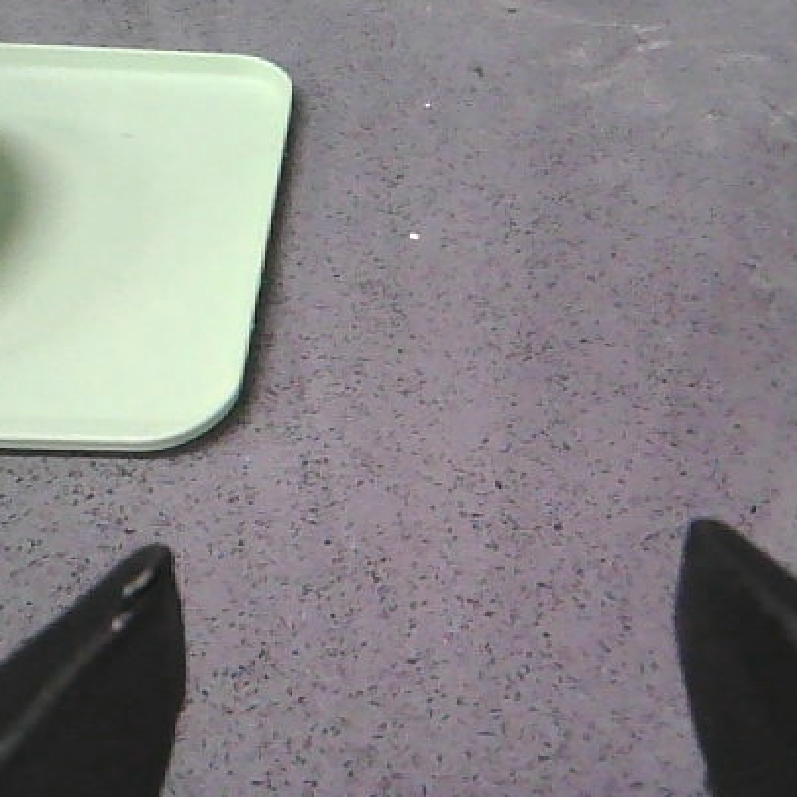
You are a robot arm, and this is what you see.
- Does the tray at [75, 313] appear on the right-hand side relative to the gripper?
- no
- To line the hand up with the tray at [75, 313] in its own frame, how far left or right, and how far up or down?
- left 15.1cm; down 6.2cm
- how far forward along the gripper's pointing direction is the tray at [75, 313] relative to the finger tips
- 28.9cm
